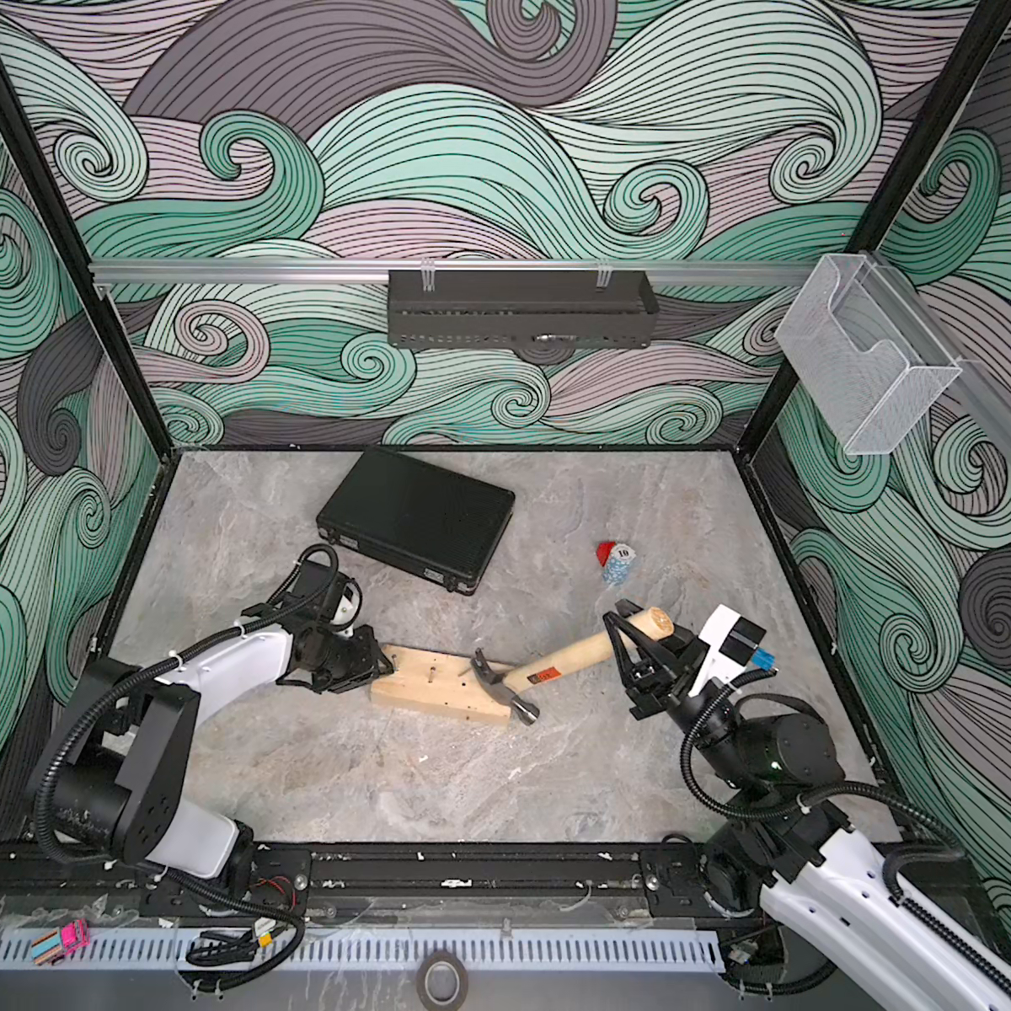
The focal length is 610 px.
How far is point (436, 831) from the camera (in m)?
0.791
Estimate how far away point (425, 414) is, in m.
1.213
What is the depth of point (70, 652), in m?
0.961
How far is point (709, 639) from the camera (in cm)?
56.3
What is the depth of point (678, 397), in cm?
118.9
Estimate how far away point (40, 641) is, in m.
0.889
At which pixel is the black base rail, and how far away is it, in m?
(529, 882), 0.761 m
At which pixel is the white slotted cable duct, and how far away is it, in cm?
(303, 956), 70.5 cm
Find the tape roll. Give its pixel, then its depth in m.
(444, 973), 0.684 m
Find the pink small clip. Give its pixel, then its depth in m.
(74, 935), 0.694 m
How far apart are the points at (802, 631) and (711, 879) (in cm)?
47.2
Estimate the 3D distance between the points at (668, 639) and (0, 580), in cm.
83.4
